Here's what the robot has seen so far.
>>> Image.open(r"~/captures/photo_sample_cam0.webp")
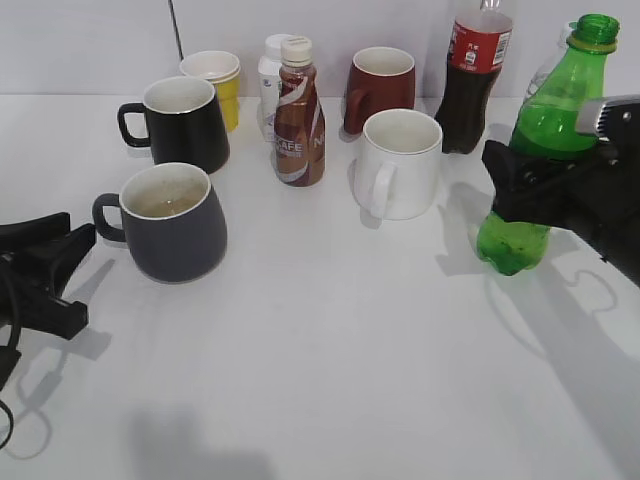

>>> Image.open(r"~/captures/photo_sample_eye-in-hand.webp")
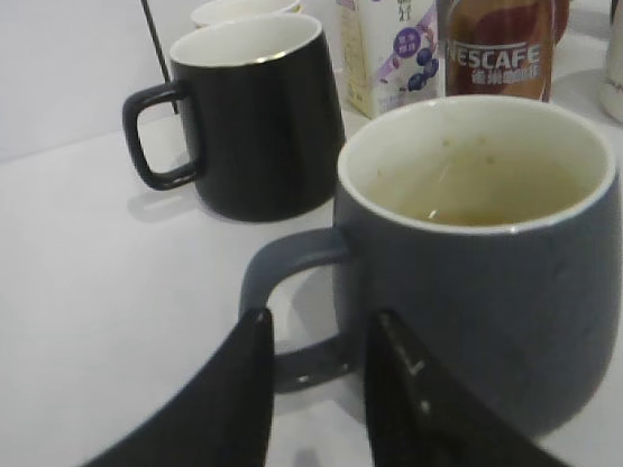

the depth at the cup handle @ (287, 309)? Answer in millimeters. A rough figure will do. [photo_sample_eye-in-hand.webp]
236

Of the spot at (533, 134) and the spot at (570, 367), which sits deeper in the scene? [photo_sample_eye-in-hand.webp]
spot at (533, 134)

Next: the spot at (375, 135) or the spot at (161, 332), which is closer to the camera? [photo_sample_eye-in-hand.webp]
spot at (375, 135)

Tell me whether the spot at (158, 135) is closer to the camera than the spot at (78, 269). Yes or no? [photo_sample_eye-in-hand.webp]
No

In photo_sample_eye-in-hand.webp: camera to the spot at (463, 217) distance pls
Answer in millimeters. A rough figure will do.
208

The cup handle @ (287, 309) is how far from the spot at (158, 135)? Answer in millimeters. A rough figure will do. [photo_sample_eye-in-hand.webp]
225

